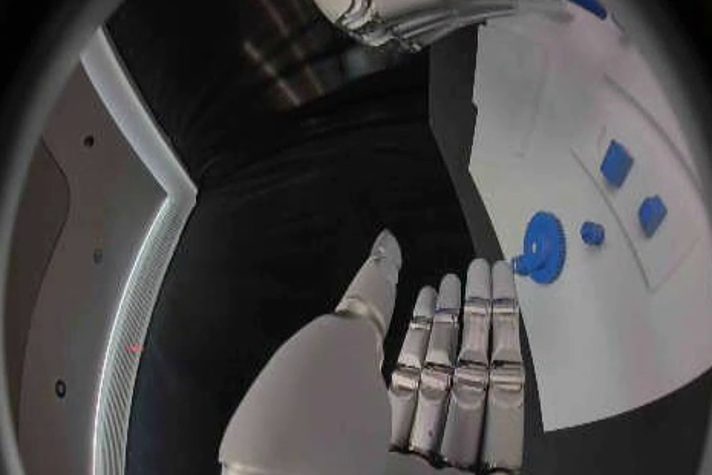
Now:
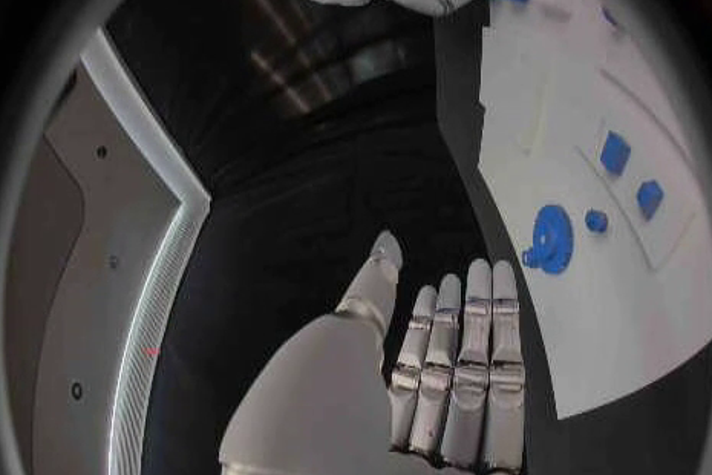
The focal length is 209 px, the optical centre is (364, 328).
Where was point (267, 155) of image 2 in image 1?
[255, 148]
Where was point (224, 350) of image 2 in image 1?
[208, 347]
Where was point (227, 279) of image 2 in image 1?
[212, 275]
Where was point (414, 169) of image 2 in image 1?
[403, 168]
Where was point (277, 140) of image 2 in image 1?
[267, 133]
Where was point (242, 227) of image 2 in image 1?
[229, 222]
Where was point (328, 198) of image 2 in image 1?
[315, 194]
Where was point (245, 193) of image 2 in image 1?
[233, 187]
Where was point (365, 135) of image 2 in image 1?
[355, 132]
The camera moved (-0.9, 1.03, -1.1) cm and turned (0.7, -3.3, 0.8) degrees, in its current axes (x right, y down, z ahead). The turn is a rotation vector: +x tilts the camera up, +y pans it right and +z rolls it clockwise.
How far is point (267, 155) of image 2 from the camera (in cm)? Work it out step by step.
Same point in image 1: (255, 148)
Lens distortion: too large to triangulate
Estimated depth ≈ 111.1 cm
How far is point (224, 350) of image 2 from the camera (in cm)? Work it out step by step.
Same point in image 1: (208, 347)
Lens distortion: too large to triangulate
Estimated depth ≈ 84.9 cm
